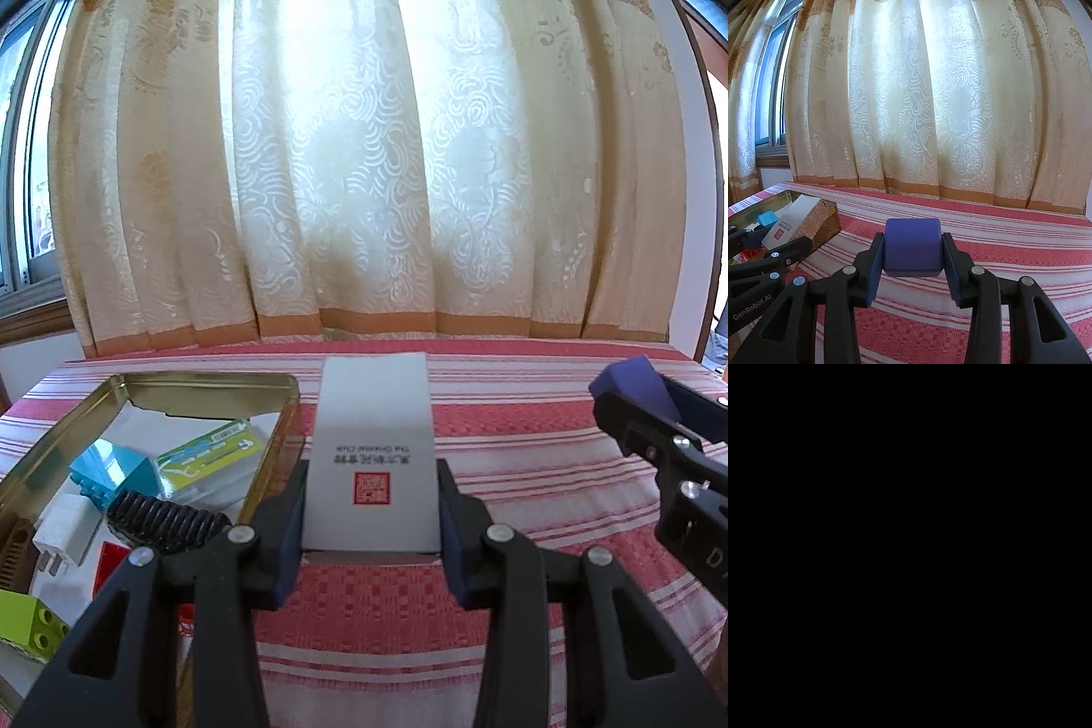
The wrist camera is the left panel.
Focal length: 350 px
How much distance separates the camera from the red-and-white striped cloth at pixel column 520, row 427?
0.282 meters
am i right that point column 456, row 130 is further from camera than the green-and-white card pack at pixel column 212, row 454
Yes
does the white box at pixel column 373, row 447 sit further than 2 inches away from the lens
Yes
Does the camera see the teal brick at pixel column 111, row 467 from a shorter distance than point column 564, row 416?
Yes
